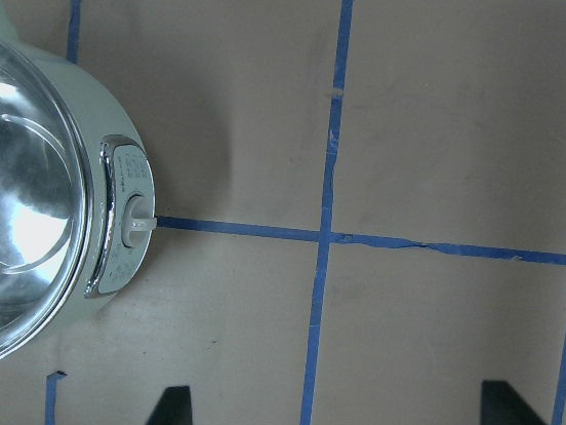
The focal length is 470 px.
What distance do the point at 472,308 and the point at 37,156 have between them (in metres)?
0.40

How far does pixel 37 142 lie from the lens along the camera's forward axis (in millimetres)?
388

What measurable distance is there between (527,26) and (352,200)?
0.22 meters

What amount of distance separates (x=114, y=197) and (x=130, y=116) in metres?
0.14

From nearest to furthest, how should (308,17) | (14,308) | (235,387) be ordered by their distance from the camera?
(14,308)
(308,17)
(235,387)

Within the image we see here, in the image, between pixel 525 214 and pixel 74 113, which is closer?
pixel 74 113

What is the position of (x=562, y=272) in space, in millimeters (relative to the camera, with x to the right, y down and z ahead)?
(256, 55, 423)

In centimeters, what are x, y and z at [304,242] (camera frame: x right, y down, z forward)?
(1.9, 2.8, 43.5)

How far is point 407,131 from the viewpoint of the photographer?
1.385 feet

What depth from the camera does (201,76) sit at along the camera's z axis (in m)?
0.43

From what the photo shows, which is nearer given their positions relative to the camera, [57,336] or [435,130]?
[435,130]

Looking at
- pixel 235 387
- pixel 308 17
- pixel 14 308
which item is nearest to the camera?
pixel 14 308

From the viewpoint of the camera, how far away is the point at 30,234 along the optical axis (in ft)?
1.30

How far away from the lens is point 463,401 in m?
0.44

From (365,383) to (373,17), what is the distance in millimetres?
333

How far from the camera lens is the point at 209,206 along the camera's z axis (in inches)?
17.22

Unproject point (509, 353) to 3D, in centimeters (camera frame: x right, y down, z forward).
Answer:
(21.0, 13.1, 43.1)

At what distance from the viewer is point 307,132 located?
0.43 m

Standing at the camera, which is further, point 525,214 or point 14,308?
point 525,214

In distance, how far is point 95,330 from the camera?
452 mm

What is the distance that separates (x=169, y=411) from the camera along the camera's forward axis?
12.9 centimetres

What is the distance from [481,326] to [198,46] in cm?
36.3

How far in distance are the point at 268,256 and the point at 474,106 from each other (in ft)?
0.75
